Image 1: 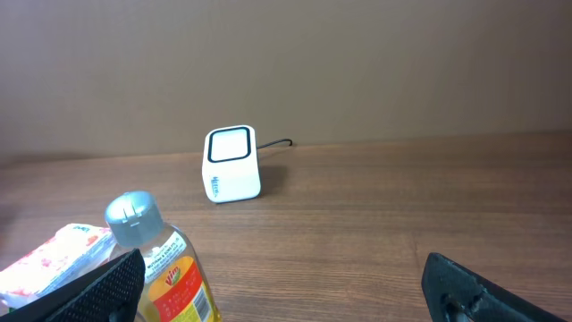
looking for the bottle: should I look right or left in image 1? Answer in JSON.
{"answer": "left"}
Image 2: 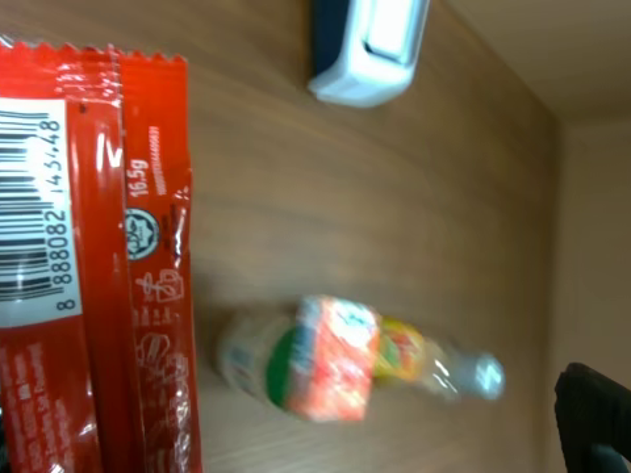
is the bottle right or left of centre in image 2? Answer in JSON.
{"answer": "right"}
